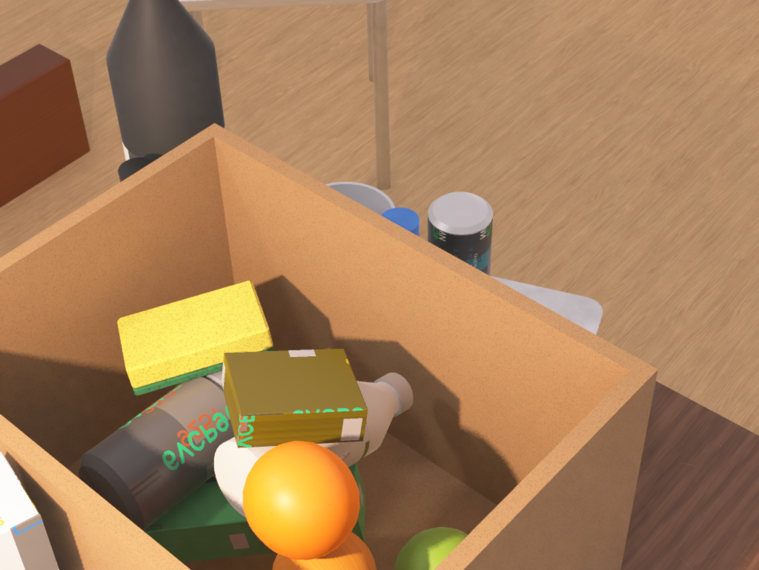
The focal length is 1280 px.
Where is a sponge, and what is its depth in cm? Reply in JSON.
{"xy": [192, 336], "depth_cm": 91.4}
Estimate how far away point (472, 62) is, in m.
2.901
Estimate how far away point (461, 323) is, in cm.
88.6
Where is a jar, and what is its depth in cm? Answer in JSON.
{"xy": [161, 451], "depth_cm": 86.6}
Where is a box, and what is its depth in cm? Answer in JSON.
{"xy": [293, 397], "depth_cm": 82.5}
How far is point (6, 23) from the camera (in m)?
3.068
